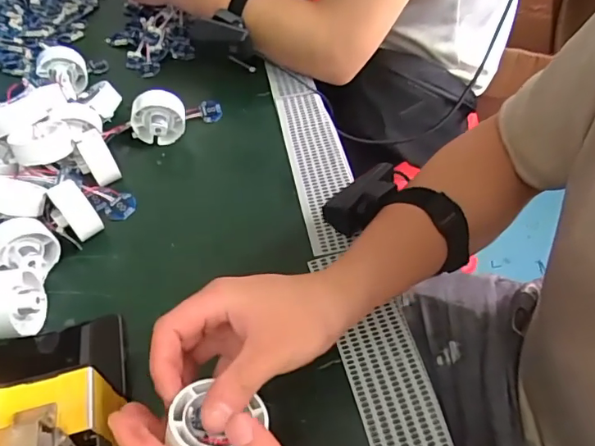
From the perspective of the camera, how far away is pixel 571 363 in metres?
0.344

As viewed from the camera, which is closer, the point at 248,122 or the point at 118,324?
the point at 118,324

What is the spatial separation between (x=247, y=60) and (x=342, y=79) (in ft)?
0.382

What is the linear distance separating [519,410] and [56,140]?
516mm

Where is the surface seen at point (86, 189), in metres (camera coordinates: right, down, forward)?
(-0.205, -0.032, 0.482)

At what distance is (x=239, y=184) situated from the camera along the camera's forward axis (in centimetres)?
50.1

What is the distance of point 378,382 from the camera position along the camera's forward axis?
1.177 feet

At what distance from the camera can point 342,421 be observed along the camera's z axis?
0.362 metres

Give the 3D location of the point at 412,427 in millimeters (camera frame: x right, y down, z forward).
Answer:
(80, 142, 344)

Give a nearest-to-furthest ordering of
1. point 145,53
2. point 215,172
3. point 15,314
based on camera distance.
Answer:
point 15,314 < point 215,172 < point 145,53

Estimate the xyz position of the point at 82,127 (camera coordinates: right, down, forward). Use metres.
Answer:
(-0.221, -0.098, 0.509)

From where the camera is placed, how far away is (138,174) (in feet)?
1.697

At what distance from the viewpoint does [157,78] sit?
24.72 inches

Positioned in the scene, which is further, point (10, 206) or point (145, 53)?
point (145, 53)

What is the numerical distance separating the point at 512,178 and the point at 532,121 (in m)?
0.072

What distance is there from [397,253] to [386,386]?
0.097 m

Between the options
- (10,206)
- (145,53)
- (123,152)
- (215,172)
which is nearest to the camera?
(10,206)

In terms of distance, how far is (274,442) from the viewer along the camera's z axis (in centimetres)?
23.2

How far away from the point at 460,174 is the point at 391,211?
0.086 m

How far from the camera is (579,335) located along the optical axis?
330 millimetres

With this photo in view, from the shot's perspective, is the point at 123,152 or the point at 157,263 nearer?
the point at 157,263

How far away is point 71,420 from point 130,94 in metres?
0.415

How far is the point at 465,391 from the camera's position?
0.524 m
